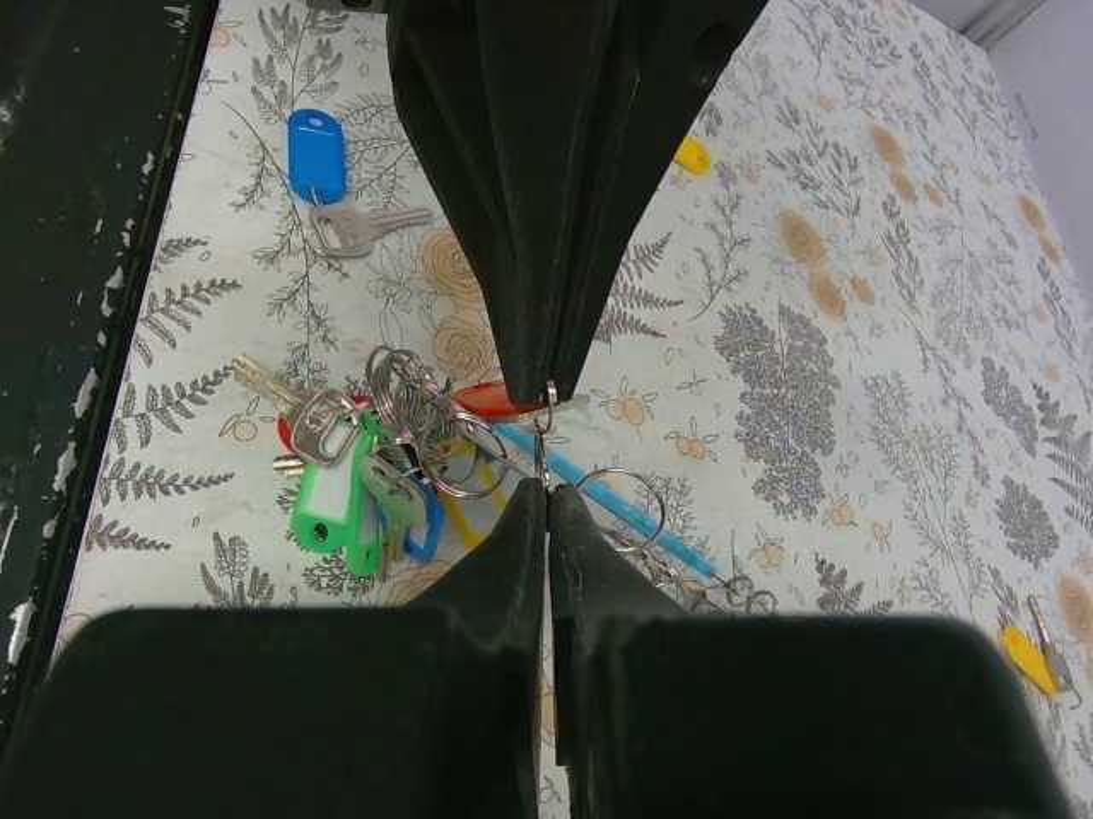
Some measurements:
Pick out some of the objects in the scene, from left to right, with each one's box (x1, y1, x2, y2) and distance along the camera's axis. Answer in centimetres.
1. silver key: [231, 355, 307, 420]; 22.6 cm
2. silver key: [272, 454, 306, 478]; 22.1 cm
3. blue key tag: [287, 109, 347, 205]; 26.9 cm
4. green key tag: [292, 425, 376, 553]; 21.0 cm
5. silver key: [309, 200, 434, 258]; 26.5 cm
6. green key tag: [343, 491, 383, 577]; 20.9 cm
7. green key tag: [360, 452, 429, 529]; 19.7 cm
8. silver key: [377, 520, 406, 584]; 22.4 cm
9. blue key tag: [403, 490, 446, 561]; 22.6 cm
10. yellow key tag: [1001, 624, 1059, 696]; 36.2 cm
11. silver key: [1026, 595, 1074, 693]; 37.3 cm

